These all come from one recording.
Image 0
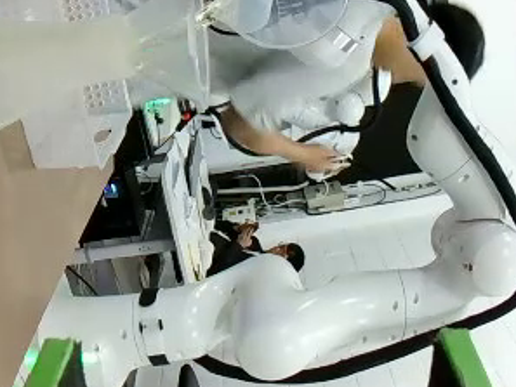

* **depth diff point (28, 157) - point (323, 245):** -4214 mm
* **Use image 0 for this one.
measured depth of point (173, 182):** 2058 mm
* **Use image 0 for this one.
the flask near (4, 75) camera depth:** 401 mm
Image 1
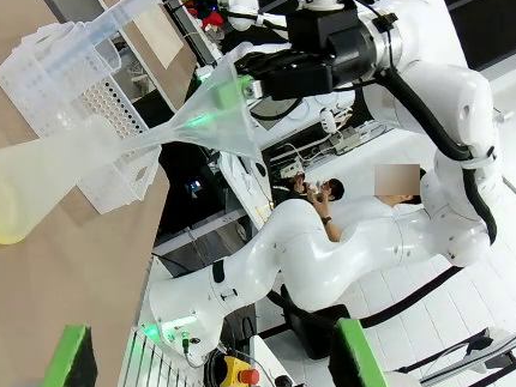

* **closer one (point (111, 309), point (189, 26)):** point (111, 309)
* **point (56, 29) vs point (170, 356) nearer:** point (56, 29)
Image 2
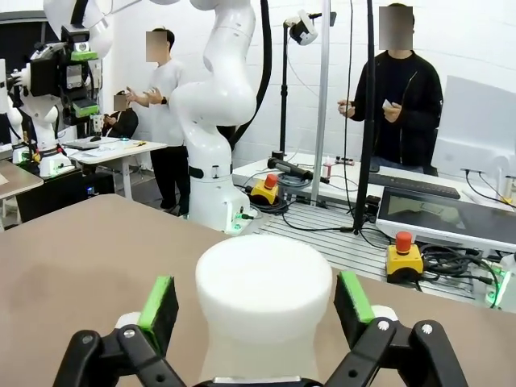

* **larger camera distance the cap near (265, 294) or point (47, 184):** point (47, 184)
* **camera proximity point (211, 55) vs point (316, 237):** point (211, 55)
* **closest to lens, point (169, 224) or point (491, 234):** point (169, 224)
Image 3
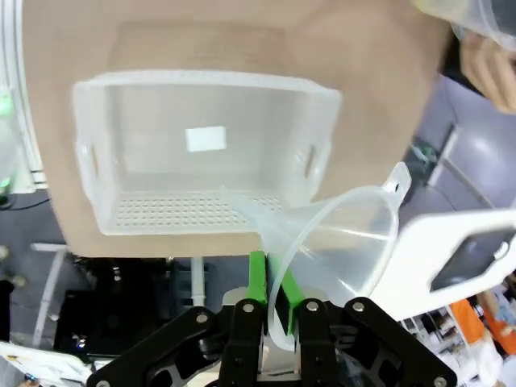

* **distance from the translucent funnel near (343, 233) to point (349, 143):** 301 mm
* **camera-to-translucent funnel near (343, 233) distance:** 168 mm
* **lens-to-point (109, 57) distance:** 289 mm
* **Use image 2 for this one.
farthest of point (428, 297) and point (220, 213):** point (220, 213)
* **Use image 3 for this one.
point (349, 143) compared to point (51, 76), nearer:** point (51, 76)
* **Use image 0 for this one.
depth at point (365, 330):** 861 mm
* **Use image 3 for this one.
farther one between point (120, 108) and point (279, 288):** point (120, 108)
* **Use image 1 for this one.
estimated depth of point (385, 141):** 4873 mm
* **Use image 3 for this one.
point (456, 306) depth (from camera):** 2374 mm
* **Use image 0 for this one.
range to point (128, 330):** 866 mm
